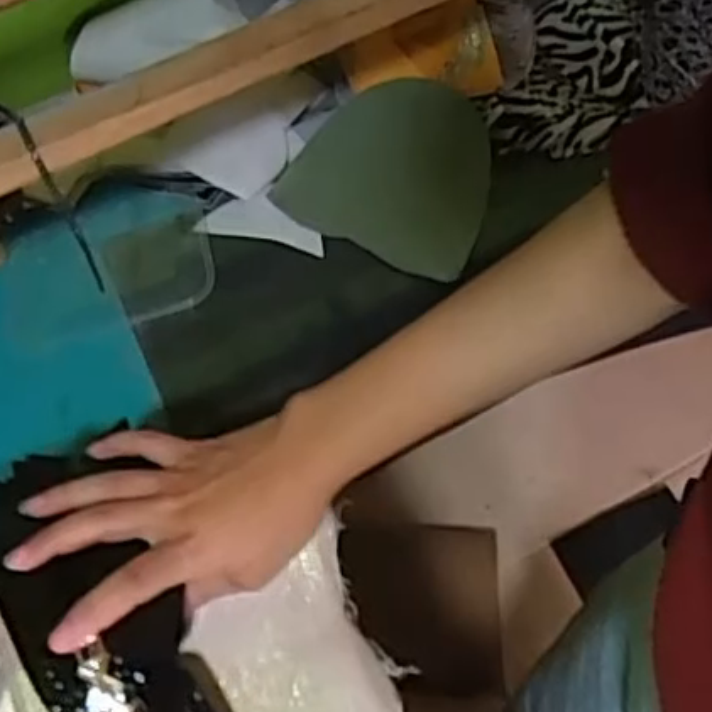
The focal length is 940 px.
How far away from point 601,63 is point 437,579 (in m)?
0.646

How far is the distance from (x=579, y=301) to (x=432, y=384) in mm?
79

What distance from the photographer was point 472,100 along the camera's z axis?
2.523 ft

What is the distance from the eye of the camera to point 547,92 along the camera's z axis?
78.3 cm

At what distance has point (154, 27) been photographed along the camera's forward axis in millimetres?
788

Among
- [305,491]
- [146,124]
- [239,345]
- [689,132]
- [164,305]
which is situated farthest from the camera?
[239,345]

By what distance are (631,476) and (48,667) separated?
947 mm

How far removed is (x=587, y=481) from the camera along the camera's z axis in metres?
1.264

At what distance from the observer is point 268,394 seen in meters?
1.185

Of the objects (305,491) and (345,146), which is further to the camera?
(345,146)

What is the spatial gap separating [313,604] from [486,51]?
47.6cm

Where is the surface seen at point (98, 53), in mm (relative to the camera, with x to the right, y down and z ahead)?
(-225, -264, 786)

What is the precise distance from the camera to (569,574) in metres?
1.248

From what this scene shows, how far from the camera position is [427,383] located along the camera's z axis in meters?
0.456

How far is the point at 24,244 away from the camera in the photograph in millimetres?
791

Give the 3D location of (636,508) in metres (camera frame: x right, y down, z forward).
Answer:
(0.353, 0.181, 1.262)

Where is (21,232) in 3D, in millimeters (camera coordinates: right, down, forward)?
(-286, -107, 795)

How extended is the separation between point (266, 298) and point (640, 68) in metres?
0.527

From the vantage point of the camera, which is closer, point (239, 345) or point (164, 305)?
point (164, 305)

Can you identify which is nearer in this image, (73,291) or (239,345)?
(73,291)

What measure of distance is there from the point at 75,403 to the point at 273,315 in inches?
17.13

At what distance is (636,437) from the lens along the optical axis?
4.134ft

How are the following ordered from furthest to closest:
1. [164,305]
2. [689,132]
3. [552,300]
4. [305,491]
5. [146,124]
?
[164,305] → [146,124] → [305,491] → [552,300] → [689,132]
